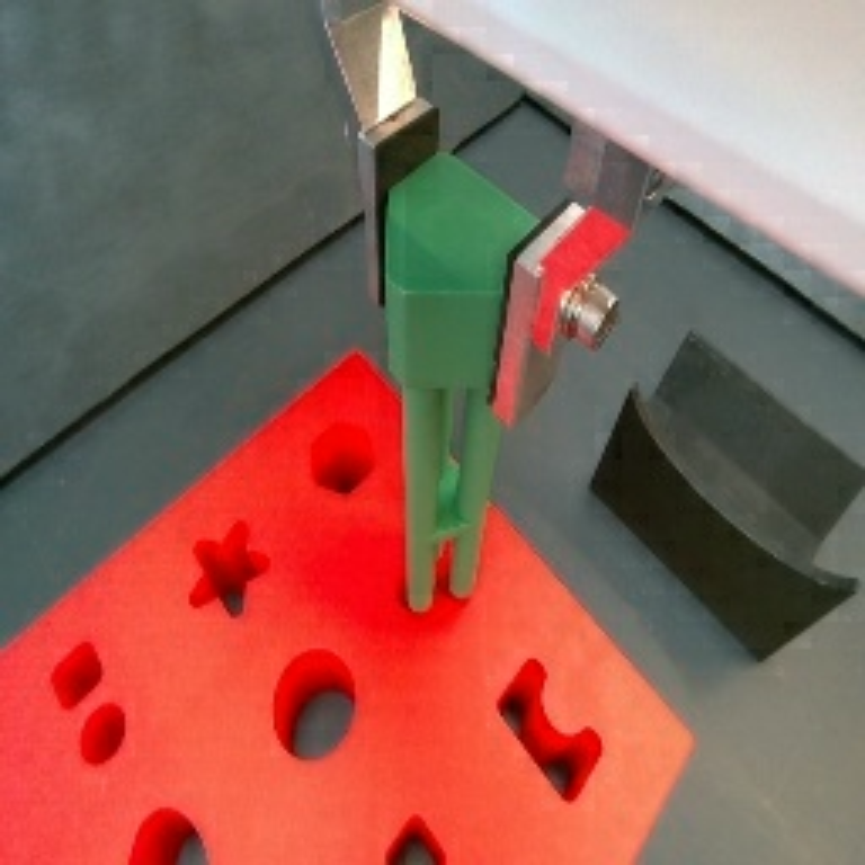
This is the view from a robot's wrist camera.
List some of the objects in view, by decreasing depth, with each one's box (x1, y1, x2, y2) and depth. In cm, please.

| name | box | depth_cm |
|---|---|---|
| black curved block | [591, 335, 865, 659] | 33.0 |
| red shape sorter board | [0, 355, 693, 865] | 22.9 |

